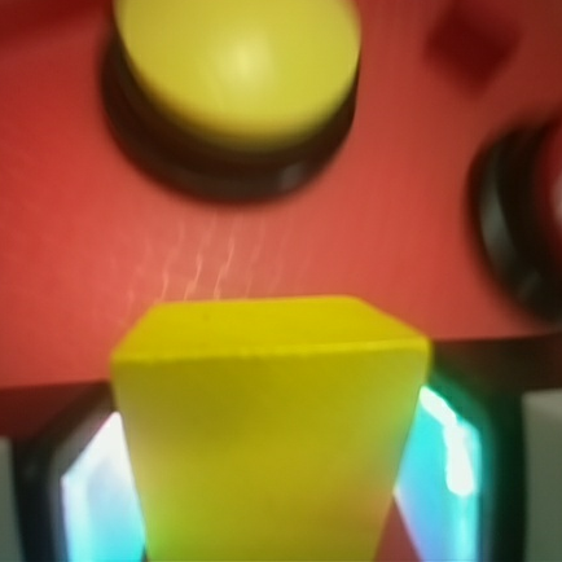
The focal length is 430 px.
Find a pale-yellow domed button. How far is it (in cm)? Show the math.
Position in the image: (238, 31)
Opposite edges: (122, 45), (359, 45)
Apparent span = 359 - 122 = 237 px
Real span ≈ 7.1 cm
Depth = focal length * real span / apparent span = 430 * 7.1 / 237 = 12.9 cm
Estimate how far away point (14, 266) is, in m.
0.127
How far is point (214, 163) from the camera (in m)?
0.133
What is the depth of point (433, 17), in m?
0.187
